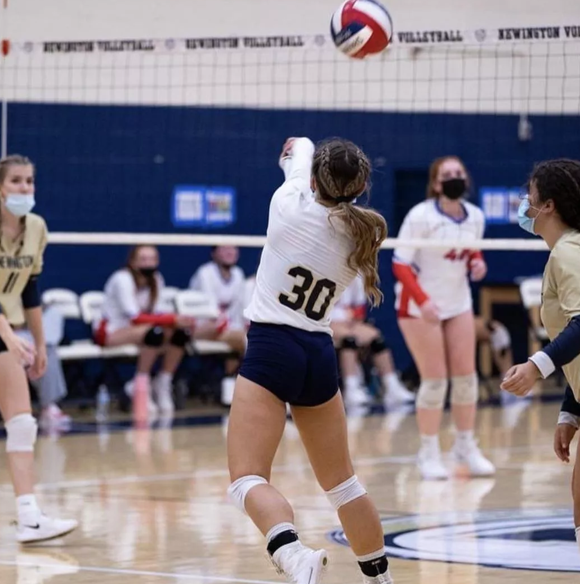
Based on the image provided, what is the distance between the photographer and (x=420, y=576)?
35.7ft

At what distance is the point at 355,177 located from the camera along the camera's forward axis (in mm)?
9046

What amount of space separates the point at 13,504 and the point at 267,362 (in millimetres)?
6032

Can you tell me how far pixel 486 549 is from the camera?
474 inches

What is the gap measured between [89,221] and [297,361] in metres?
18.4

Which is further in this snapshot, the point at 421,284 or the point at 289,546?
the point at 421,284

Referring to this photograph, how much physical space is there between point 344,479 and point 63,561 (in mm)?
2837

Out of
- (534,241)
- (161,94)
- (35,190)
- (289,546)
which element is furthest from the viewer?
(35,190)

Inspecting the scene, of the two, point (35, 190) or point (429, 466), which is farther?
point (35, 190)

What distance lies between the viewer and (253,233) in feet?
96.5

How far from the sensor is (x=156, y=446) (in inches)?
787

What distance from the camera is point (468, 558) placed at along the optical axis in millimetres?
11650

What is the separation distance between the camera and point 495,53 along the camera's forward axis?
16.4 meters

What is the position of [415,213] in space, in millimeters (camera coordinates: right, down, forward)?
(768, -481, 16575)

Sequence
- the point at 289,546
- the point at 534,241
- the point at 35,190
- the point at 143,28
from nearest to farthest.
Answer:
the point at 289,546, the point at 534,241, the point at 143,28, the point at 35,190

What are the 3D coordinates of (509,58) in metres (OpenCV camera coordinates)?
(1.43, -1.52, 17.68)

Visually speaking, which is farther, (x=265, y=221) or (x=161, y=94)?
(x=265, y=221)

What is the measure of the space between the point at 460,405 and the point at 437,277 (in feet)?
2.66

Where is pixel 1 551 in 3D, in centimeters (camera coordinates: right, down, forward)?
(-129, 116, 1213)

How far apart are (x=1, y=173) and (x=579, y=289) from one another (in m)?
5.29

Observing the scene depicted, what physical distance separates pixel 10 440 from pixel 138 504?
2243mm

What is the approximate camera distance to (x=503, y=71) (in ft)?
58.5

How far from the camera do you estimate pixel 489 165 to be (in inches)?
1252
